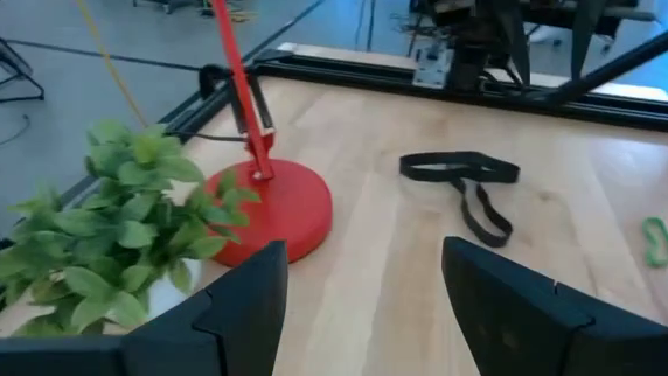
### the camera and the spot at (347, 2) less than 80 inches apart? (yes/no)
No.

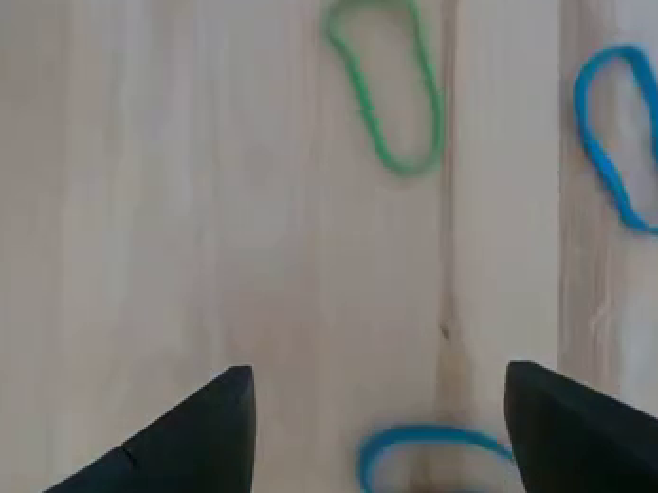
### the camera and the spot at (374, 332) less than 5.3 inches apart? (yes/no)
No.

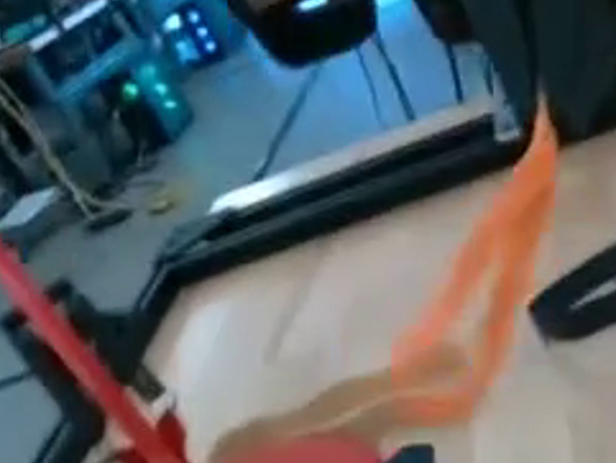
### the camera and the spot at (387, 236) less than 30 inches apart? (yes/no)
Yes.

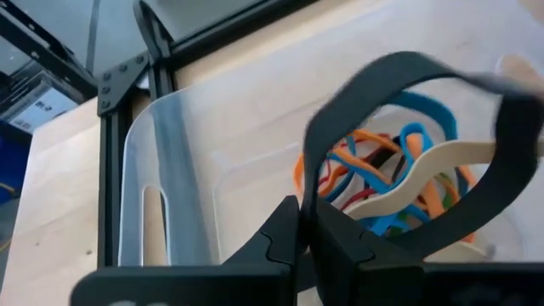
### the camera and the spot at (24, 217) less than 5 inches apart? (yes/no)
No.

